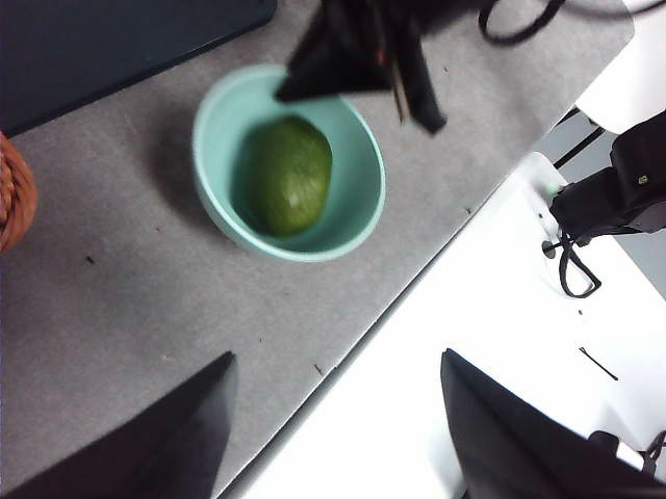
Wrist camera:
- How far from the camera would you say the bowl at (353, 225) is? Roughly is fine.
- Approximately 319 mm.
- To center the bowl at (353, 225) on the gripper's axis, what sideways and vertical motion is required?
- Move 7 mm right and 25 mm down.
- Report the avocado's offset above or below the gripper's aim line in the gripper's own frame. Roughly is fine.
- The avocado is 12 mm up.
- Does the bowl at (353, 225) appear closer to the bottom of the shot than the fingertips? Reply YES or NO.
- NO.
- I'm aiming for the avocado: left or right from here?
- Left, that's it.
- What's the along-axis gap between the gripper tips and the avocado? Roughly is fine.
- Around 188 mm to go.
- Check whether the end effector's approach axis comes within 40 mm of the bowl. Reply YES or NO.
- YES.
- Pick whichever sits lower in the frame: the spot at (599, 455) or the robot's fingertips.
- In the frame, the spot at (599, 455) appears lower than the robot's fingertips.
